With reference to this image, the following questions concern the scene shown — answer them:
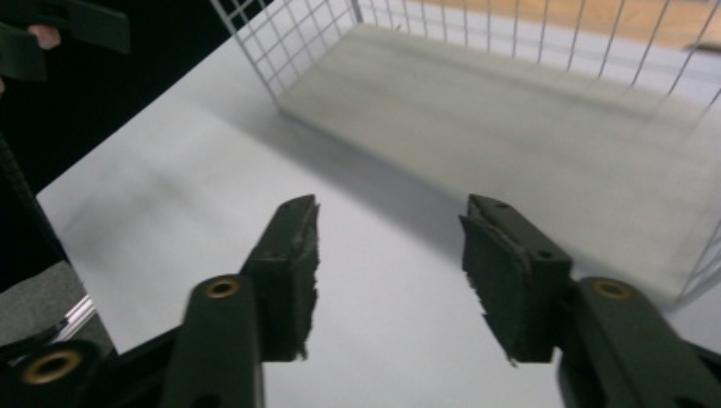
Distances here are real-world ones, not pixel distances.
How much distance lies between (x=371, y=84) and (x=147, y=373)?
373 mm

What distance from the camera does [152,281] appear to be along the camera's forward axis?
348 millimetres

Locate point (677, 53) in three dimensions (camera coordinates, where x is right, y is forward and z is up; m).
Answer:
(0.270, 0.312, 0.128)

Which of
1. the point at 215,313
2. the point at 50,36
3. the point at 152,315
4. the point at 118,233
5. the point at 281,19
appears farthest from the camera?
the point at 281,19

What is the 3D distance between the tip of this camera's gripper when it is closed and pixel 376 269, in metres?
0.185

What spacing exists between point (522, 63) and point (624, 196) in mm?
166

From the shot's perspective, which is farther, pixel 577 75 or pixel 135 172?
pixel 135 172

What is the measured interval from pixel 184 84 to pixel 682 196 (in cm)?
56.7

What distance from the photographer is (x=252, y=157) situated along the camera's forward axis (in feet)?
1.313

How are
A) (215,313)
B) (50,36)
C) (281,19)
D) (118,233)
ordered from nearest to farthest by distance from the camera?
(215,313) < (50,36) < (118,233) < (281,19)

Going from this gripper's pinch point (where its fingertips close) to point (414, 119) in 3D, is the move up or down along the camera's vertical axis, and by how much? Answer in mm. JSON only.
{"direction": "up", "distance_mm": 87}

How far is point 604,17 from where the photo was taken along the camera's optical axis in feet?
1.155

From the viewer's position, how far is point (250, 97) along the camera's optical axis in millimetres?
460

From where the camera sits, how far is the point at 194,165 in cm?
42.2

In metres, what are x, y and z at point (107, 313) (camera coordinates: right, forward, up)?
(-0.235, 0.342, -0.103)

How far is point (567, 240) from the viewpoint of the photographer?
0.248 m

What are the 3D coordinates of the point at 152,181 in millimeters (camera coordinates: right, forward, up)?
(-242, 429, 26)

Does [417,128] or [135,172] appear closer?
[417,128]

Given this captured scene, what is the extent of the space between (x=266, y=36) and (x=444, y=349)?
0.472m

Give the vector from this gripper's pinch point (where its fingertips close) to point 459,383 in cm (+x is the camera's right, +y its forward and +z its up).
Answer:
(5.5, 12.1, -10.8)

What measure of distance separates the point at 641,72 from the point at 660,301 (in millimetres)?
201

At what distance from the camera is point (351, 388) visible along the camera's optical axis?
0.250 metres

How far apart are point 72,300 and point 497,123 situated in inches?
59.94

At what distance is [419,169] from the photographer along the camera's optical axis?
12.74 inches

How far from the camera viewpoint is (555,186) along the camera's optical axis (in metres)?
0.273

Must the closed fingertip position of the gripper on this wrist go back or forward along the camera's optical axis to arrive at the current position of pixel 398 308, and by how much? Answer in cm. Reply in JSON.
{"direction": "forward", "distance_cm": 15.7}
